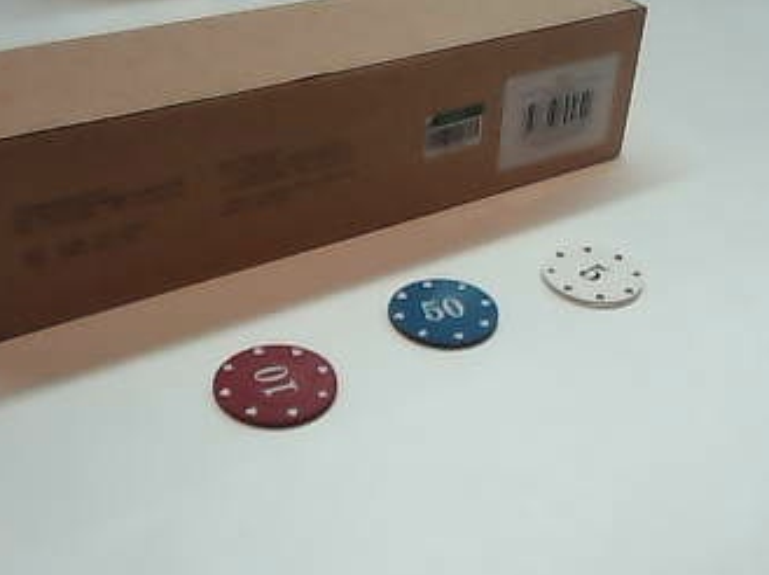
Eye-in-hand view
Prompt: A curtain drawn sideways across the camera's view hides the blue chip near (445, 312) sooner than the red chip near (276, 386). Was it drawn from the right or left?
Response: Right

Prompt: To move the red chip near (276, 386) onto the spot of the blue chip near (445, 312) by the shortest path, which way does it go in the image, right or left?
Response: Right

